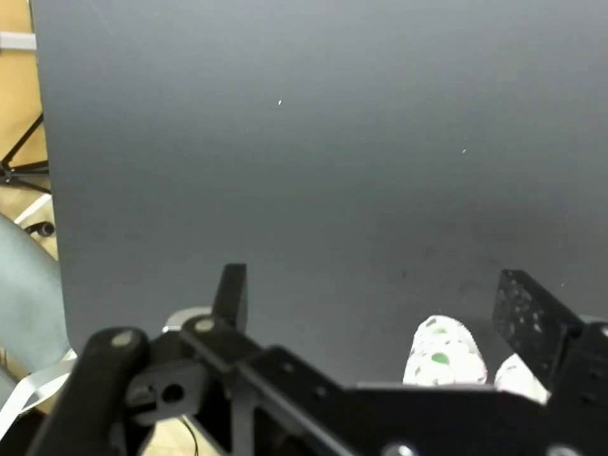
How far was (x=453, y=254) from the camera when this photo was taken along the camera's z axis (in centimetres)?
48.8

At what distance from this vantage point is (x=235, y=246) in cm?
59.8

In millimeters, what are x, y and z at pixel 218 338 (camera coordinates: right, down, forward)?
(-20, 26, 110)

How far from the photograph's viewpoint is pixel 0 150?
6.020ft

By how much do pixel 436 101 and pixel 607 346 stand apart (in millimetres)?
372

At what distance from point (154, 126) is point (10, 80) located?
1.426 meters

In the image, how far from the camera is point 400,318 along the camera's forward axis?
0.535 metres

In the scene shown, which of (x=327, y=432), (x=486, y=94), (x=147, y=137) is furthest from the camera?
(x=147, y=137)

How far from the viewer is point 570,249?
0.443 meters

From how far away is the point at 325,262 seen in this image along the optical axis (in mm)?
552

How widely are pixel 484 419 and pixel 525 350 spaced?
6.5 centimetres

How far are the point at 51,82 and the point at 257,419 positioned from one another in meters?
0.692

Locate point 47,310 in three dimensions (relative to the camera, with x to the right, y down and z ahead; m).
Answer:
(-0.783, 0.253, 1.392)

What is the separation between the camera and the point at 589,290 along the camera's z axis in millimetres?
448

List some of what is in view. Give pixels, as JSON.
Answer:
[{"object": "cloth", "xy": [443, 354]}]

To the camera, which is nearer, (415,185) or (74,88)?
(415,185)

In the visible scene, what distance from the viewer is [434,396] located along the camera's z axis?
0.095 m

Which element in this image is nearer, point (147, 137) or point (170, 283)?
point (147, 137)
